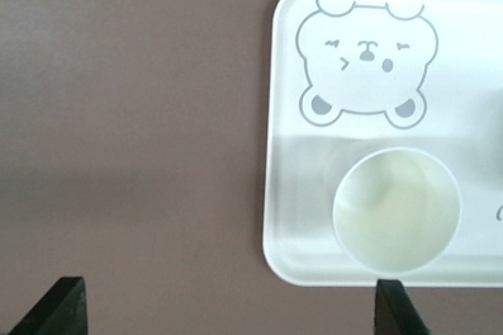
> What is the separation between the fingertips and the cup located at (393, 196)? I need it in inches. Tell me briefly.
The gap is 9.0 inches.
> For a straight-on approach to the tray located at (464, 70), what lateral and vertical repositioning does the gripper need first? I need it in inches. Tell me briefly.
6.3 inches right and 3.2 inches up, roughly.
> Along the approach direction, how far is the tray past the fingertips? I need it in inches. Tell me briefly.
8.0 inches from the fingertips.
